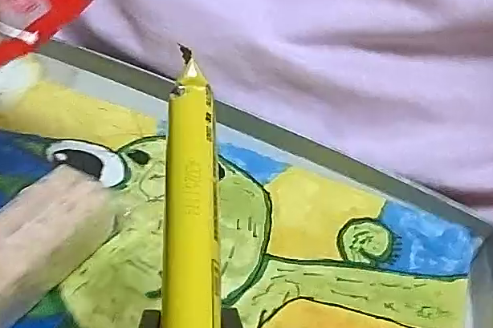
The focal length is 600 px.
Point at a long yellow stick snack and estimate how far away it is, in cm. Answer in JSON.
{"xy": [193, 224], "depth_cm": 12.6}
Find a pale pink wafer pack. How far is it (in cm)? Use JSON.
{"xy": [4, 266], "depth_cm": 23.9}
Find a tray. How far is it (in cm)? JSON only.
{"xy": [489, 258], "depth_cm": 33.1}
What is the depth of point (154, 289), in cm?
28.7
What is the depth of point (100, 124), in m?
0.385
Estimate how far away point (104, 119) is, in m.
0.391
